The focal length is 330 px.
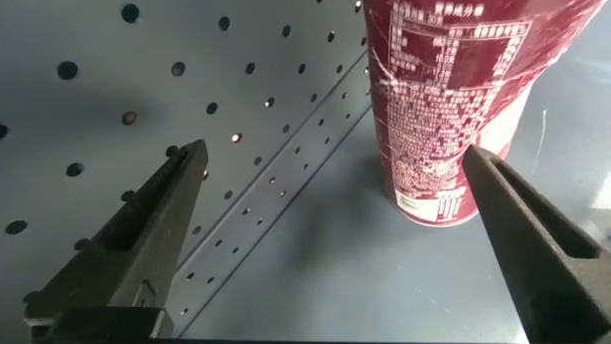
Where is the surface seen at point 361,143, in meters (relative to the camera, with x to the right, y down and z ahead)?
(0.041, -0.021, 0.242)

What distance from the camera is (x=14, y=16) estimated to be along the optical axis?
0.258 feet

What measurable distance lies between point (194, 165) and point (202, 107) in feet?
0.11

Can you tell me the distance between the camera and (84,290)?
0.07 metres

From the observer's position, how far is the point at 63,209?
0.11 m

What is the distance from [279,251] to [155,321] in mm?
160

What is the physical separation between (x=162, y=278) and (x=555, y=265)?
0.328ft

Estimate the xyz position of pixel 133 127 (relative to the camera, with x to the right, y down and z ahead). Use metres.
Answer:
(-0.062, -0.016, 0.118)

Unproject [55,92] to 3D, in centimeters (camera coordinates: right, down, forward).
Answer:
(-7.2, -2.3, 9.4)

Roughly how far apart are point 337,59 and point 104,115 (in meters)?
0.13

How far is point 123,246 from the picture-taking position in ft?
0.27

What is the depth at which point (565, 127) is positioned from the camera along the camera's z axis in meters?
0.21

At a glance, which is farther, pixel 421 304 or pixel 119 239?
pixel 421 304

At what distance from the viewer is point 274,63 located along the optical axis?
15.4 centimetres

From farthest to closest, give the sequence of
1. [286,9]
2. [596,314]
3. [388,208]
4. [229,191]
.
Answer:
[388,208] → [229,191] → [286,9] → [596,314]

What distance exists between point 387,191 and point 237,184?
0.309 feet

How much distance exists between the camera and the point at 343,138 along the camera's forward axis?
0.811 feet

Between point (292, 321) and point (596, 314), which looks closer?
point (596, 314)

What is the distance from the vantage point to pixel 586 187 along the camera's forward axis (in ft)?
0.64

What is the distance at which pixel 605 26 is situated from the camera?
0.810 feet

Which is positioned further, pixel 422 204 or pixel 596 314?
pixel 422 204

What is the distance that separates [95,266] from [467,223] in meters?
0.20

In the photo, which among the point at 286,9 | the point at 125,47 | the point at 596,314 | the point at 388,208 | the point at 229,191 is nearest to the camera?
the point at 596,314
